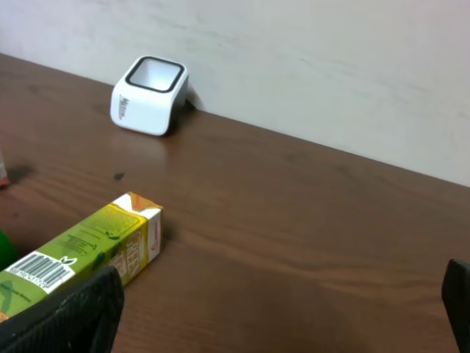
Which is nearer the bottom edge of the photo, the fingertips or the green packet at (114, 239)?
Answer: The fingertips are nearer the bottom of the photo than the green packet at (114, 239).
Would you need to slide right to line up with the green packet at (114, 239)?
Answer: no
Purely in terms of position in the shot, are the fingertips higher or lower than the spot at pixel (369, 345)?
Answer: In the shot, the fingertips appear higher than the spot at pixel (369, 345).
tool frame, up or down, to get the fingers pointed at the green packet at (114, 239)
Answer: Move down.
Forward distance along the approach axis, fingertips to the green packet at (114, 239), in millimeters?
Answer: That'd be 118 mm.
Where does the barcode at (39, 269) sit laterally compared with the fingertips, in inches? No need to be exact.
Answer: Around 6 in to the left.
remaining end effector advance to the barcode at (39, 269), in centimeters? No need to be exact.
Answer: Looks like 8 cm.
